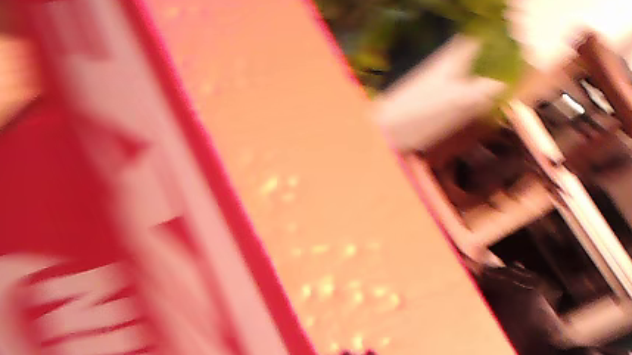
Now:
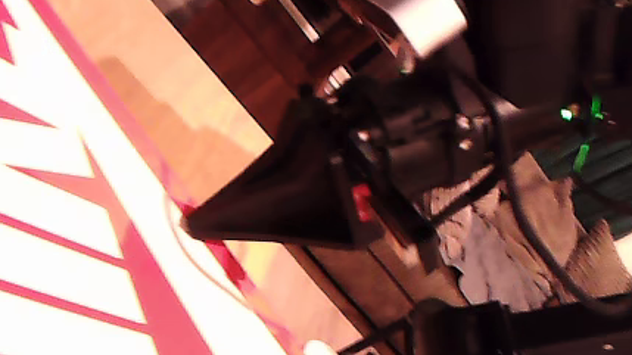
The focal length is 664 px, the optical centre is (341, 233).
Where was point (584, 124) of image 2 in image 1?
moved
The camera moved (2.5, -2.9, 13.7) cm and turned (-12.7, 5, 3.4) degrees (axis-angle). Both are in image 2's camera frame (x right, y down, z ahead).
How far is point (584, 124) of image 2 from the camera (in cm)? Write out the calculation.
In image 1: it moved, so can't triangulate
Depth ≈ 33.9 cm
